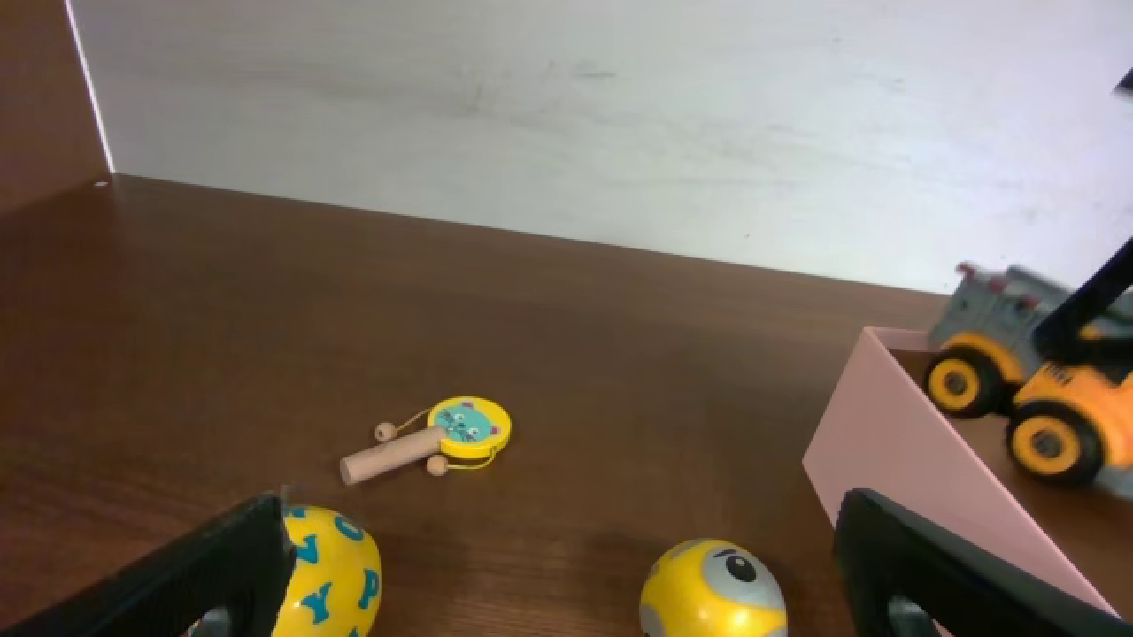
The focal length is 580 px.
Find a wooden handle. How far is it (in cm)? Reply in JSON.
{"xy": [386, 457], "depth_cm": 30.7}
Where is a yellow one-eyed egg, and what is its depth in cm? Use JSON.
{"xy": [710, 593], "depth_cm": 21.6}
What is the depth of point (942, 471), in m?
0.243
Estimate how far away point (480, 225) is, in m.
0.627
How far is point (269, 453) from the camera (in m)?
0.319
